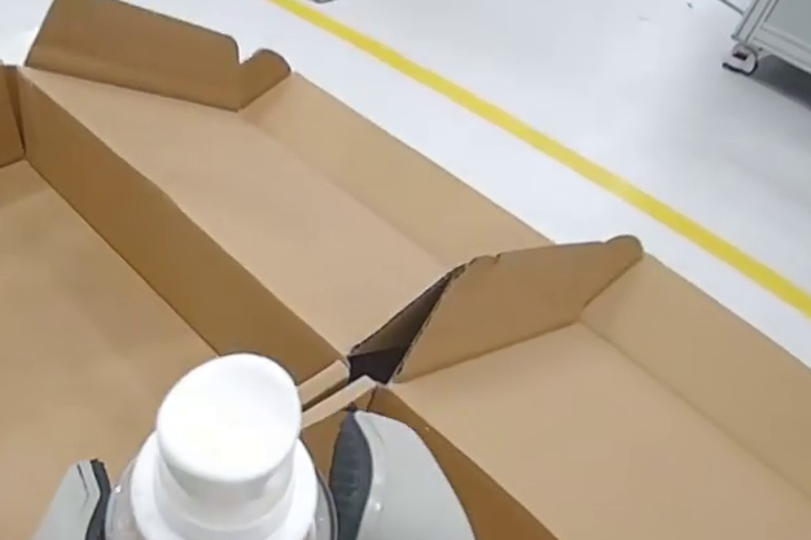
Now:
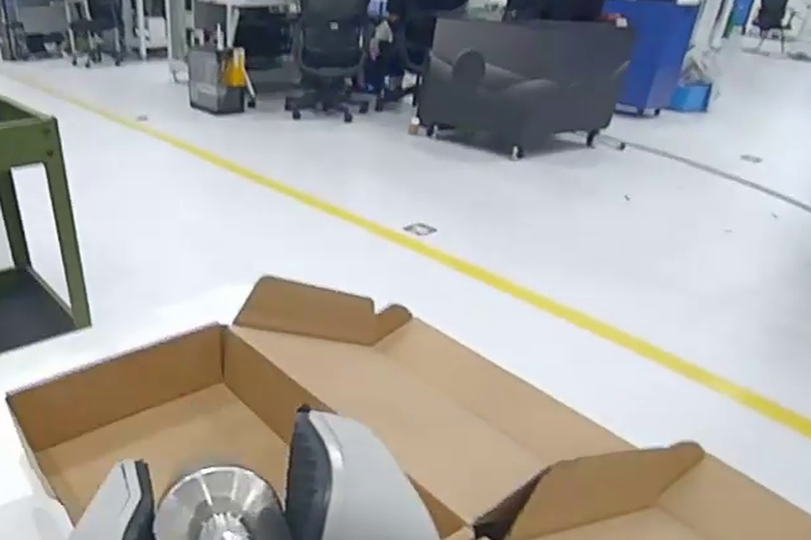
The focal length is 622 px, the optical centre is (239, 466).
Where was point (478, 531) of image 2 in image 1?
[355, 366]
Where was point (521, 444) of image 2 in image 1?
[419, 243]
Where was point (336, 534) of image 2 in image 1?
moved
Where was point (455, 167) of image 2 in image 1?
out of view
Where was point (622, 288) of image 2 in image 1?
[533, 78]
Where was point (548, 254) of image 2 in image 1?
[458, 34]
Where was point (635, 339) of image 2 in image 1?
[542, 138]
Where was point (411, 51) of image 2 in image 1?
out of view
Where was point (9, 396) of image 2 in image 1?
out of view
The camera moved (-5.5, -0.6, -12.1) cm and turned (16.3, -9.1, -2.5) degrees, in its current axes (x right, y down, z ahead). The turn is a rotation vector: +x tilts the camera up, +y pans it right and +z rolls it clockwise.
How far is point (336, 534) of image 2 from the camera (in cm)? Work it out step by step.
In image 1: it moved, so can't triangulate
Depth ≈ 10.6 cm
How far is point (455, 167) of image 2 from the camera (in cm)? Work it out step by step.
In image 1: out of view, so can't triangulate
Depth ≈ 331.3 cm
